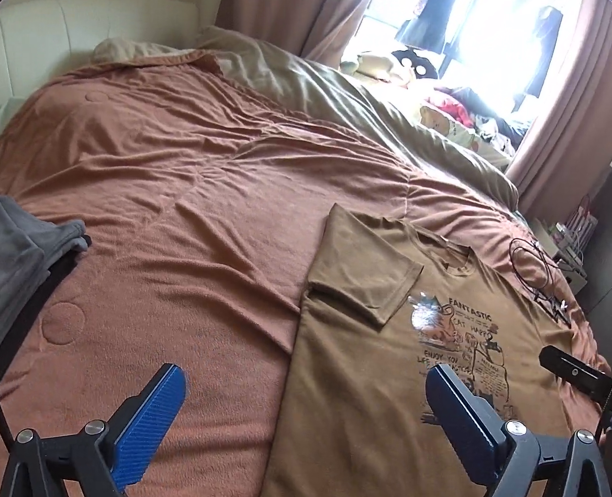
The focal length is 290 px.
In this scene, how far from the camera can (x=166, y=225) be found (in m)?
0.368

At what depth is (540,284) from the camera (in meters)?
0.645

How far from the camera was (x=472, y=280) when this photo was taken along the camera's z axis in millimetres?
525

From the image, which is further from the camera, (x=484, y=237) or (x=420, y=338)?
(x=484, y=237)

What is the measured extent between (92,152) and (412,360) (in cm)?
60.7

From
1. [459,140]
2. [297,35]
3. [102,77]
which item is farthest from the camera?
[459,140]

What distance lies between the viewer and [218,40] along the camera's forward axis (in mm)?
901

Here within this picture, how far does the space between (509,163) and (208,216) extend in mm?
1772

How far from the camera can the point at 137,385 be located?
0.667 ft

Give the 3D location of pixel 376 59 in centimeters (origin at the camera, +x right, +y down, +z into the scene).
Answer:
(36.9, -101.7, 127.5)

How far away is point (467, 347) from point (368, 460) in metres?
0.252

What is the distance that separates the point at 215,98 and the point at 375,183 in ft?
1.610

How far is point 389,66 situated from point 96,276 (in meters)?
1.594

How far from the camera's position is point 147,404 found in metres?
0.074

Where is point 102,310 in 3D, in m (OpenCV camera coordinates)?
(-0.211, 0.058, 0.243)

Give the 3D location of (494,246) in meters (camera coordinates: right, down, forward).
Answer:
(0.507, -0.018, 0.668)

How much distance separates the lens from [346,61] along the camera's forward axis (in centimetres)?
125.7

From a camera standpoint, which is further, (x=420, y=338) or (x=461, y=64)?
(x=461, y=64)

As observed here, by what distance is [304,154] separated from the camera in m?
0.650

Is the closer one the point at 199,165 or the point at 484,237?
the point at 199,165

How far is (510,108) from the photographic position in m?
1.846

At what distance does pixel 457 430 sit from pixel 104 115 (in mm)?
644

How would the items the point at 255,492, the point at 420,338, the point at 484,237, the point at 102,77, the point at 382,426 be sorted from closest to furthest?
the point at 255,492 < the point at 382,426 < the point at 420,338 < the point at 102,77 < the point at 484,237
